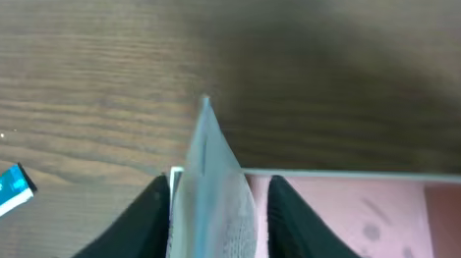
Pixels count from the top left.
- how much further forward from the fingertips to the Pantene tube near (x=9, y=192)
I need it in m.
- 0.127m
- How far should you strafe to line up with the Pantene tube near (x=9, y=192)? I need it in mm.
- left by 174mm
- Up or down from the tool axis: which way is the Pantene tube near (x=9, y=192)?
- down
